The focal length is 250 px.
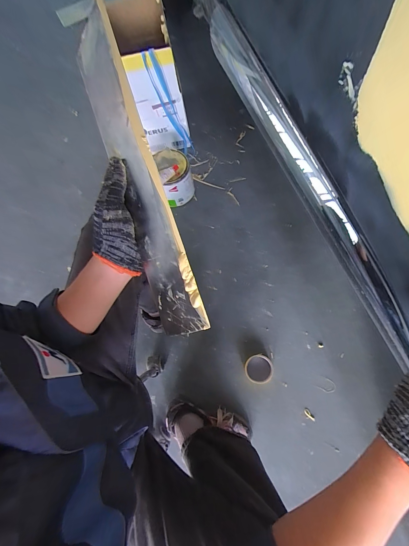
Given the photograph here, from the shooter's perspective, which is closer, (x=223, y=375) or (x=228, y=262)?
(x=223, y=375)

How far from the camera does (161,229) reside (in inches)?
11.25

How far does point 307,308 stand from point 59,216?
108.2 centimetres

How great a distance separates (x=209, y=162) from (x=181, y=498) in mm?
1077

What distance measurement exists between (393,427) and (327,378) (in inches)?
22.04

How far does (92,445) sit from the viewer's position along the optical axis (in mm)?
277

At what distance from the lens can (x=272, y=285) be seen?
86.6 cm

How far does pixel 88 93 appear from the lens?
0.36m

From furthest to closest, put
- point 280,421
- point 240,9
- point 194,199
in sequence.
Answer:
point 194,199
point 280,421
point 240,9

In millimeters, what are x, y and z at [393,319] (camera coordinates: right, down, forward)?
(326, 81, 410)

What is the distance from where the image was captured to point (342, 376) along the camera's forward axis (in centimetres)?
73.2

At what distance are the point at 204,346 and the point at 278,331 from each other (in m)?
0.25

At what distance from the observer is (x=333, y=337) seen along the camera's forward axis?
2.571ft

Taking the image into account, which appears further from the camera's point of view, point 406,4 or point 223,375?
point 223,375

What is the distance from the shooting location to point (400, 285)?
0.34m

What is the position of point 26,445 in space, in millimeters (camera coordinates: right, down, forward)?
(-141, 139, 198)

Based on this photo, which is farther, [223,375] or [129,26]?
[129,26]

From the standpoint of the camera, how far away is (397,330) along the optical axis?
40.7cm

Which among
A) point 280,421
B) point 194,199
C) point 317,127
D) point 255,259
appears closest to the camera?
point 317,127

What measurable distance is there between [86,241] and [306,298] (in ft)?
2.33

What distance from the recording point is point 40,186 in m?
1.18

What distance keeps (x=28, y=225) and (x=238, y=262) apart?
2.994 feet

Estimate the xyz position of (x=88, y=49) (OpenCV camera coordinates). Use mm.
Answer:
(-150, -292, 348)
